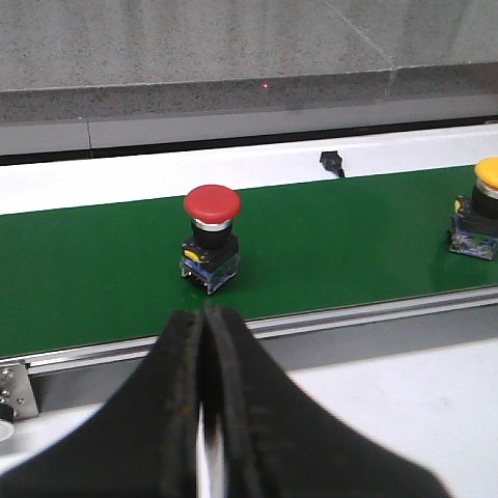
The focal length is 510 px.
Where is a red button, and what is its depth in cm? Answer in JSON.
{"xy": [214, 204], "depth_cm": 33.4}
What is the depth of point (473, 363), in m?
0.417
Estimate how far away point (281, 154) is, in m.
0.647
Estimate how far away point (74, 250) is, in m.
0.409
